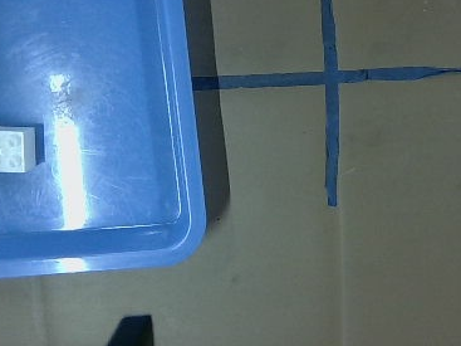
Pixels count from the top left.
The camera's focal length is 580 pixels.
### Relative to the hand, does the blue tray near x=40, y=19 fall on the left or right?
Left

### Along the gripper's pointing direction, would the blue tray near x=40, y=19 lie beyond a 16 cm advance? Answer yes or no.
Yes

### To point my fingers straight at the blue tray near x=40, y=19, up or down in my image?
Up

